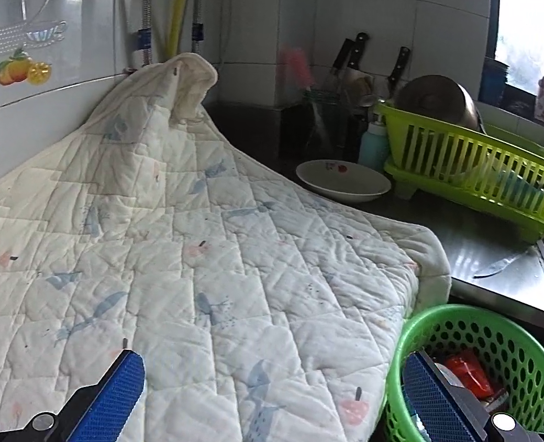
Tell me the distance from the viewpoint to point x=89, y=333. ~27.4 centimeters
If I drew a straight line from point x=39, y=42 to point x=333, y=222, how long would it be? ~55.1 centimeters
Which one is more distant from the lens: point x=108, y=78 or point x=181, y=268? point x=108, y=78
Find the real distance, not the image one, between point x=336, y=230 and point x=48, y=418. ~44.1 centimeters
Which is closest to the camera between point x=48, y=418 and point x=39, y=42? point x=48, y=418
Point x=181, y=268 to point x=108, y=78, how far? ~38.8 centimeters
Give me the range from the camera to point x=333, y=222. ~48.7 centimeters
